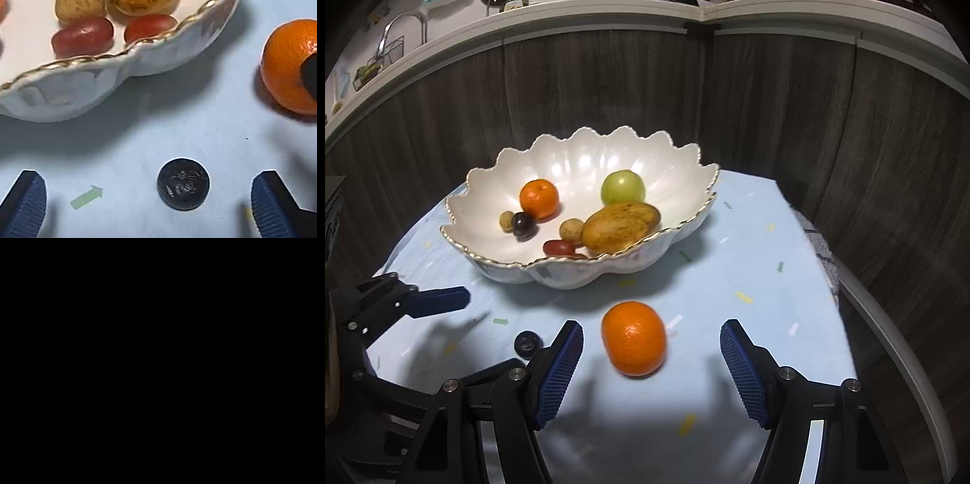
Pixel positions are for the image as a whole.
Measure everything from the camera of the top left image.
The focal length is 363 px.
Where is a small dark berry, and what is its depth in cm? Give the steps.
Pixel: (183, 183)
Endpoints: (156, 185), (209, 185)
Size in the image = 209 - 156 = 53 px
Actual size ≈ 2.1 cm
Depth = focal length · actual size / size in the image = 363 · 2.1 / 53 = 14.4 cm
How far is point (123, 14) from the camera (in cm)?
20.6
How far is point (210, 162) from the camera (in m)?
0.15
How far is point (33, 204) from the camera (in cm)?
10.5
